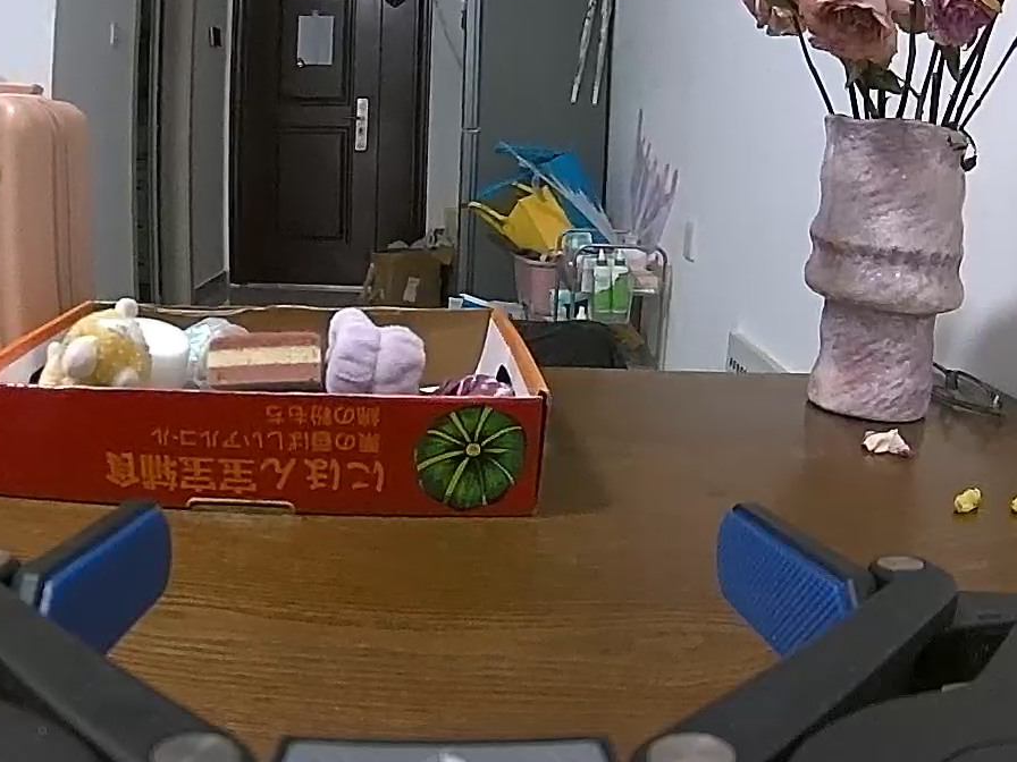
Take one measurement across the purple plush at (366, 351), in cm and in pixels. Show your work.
True span: about 5.4 cm
Opposite edges: (328, 351), (425, 351)
Span in pixels = 425 - 328 = 97 px
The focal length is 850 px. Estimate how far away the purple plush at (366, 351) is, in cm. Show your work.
Depth = focal length * true span / span in pixels = 850 * 5.4 / 97 = 47.3 cm
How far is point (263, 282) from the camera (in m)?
5.049
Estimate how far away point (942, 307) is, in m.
0.581
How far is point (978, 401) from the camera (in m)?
0.626
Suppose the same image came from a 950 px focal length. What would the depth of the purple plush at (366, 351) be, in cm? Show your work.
Depth = focal length * true span / span in pixels = 950 * 5.4 / 97 = 52.9 cm
